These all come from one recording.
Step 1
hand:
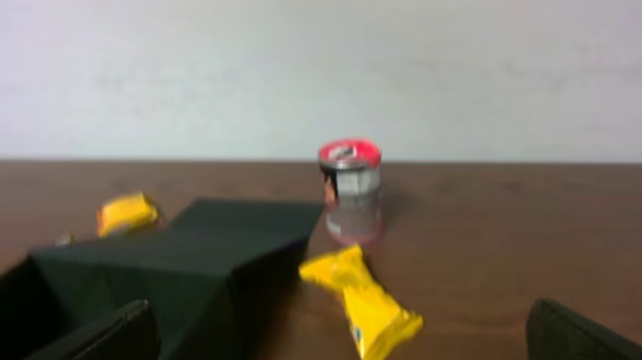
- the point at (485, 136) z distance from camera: 58.5 centimeters.
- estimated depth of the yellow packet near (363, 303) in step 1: 30.5 centimeters.
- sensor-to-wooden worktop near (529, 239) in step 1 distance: 40.2 centimeters.
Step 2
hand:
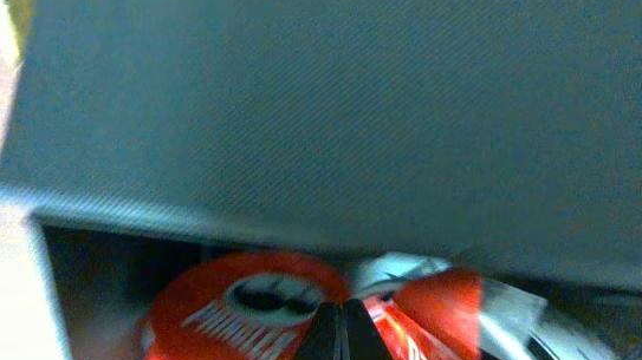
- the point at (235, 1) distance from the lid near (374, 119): 3.9 centimeters.
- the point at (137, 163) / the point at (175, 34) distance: 2.8 centimeters.
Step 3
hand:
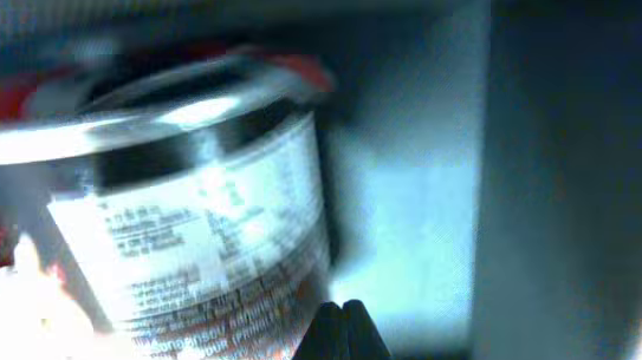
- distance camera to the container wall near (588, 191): 12.8 centimeters.
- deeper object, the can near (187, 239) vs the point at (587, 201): The point at (587, 201).
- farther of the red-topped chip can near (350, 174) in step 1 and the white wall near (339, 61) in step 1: The white wall.
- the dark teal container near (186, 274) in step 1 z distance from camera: 29.4 centimeters.
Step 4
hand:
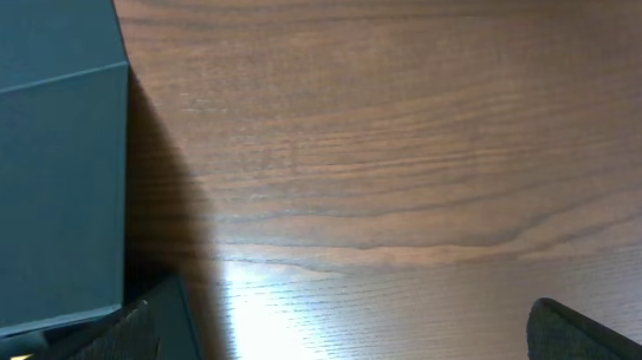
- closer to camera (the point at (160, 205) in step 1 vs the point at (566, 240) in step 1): The point at (566, 240) in step 1.
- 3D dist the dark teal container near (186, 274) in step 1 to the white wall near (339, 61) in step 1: 42.1 centimeters.
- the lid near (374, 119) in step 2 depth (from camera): 8.3 centimeters.
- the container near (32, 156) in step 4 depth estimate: 28.0 centimeters.
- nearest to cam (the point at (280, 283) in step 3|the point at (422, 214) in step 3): The point at (280, 283) in step 3.
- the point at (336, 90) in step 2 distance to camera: 8.3 centimeters.
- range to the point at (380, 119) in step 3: 12.9 centimeters.
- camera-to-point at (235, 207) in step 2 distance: 7.9 centimeters.
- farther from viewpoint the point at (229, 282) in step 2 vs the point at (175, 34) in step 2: The point at (229, 282) in step 2.
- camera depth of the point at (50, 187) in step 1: 68.2 centimeters.
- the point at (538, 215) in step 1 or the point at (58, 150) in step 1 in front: The point at (538, 215) in step 1.
